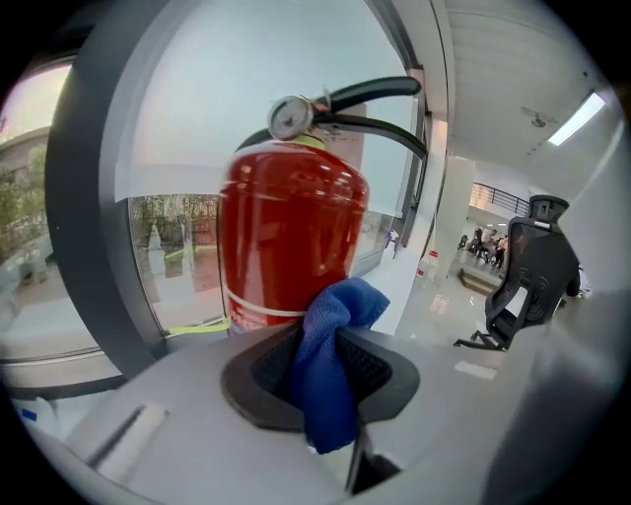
When you look at this photo, can you tell me which of the two, point [383, 267] or point [388, 160], is positioned farther away from the camera that took it?
Answer:
point [383, 267]
Is the distance from the camera to point [250, 343] smaller than the distance from the camera to point [445, 242]?
Answer:
yes
How far does the camera sit from point [288, 162]? A rough figure will do.
Answer:
0.07 m
Not the pixel distance, the real one: how far is point [445, 242] from point [250, 343]? A rough figure will do.
Answer:
2.41 m
How far is point [288, 162] located from point [388, 160]? A rough figure will do.
Answer:
1.02 m
What's the length of the vector from point [359, 357] to point [383, 267]? A rough figure will do.
Answer:
1.12 m
